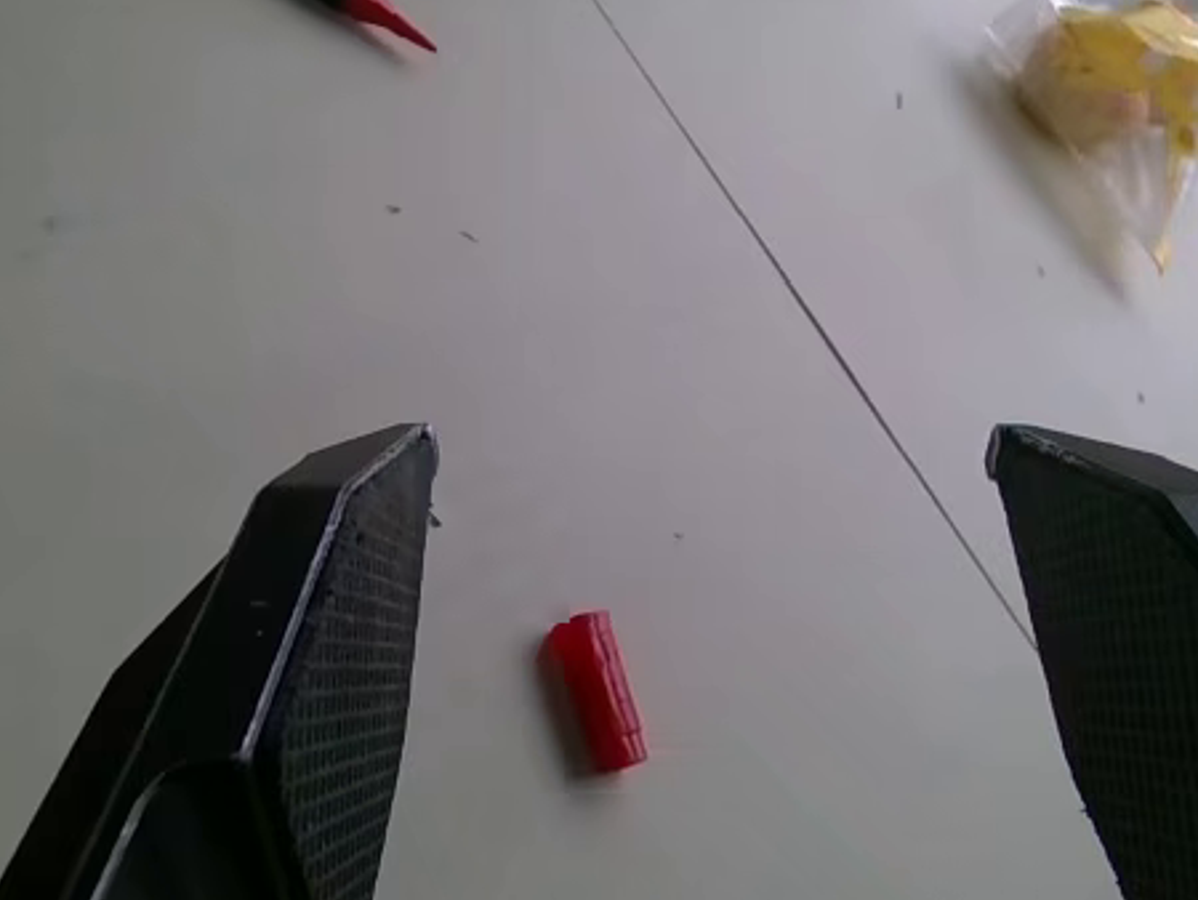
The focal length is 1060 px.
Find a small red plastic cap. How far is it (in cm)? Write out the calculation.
Position in the image: (584, 643)
Endpoints: (574, 618), (621, 768)
Size in pixels = sqrt((621 - 574)^2 + (768 - 618)^2) = 157 px
True size ≈ 3.0 cm
Distance = focal length * true size / size in pixels = 1060 * 3.0 / 157 = 20.3 cm
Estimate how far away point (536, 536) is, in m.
0.230
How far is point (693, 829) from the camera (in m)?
0.213
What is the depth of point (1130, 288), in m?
0.449
